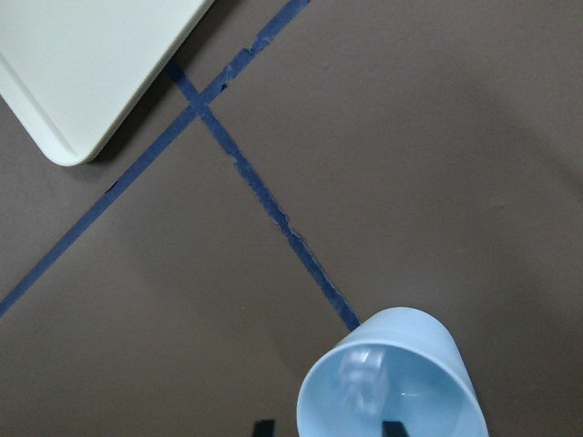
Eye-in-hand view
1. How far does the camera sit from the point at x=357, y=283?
approx. 0.254 meters
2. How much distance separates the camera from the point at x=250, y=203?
approx. 0.275 meters
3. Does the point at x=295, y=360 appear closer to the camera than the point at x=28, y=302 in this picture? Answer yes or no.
yes
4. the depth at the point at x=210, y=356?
approx. 0.298 meters
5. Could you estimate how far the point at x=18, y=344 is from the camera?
approx. 0.368 meters
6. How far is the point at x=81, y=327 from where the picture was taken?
approx. 0.339 meters
